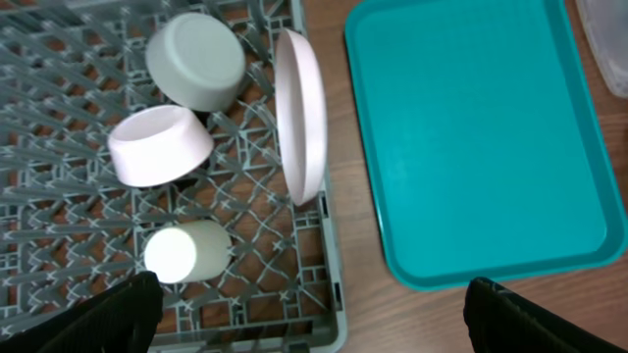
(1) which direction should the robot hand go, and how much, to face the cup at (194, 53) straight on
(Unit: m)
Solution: left 0.137 metres, up 0.040 metres
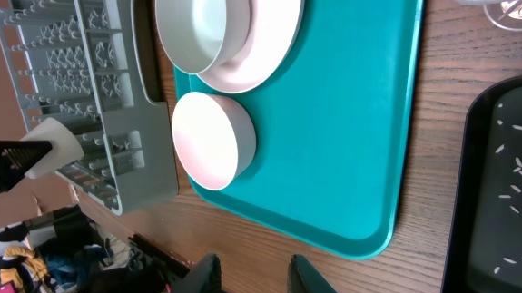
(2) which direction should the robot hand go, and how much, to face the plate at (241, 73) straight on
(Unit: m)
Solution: left 0.013 metres, up 0.025 metres
